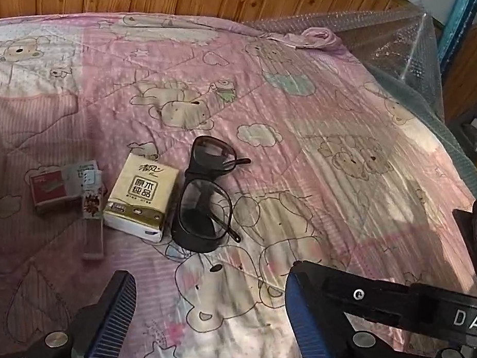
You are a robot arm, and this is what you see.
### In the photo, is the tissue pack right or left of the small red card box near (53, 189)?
right

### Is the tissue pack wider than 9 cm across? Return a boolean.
false

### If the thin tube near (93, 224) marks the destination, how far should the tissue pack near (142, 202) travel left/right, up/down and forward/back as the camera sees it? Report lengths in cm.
left by 4.3; down by 1.9; back by 1.1

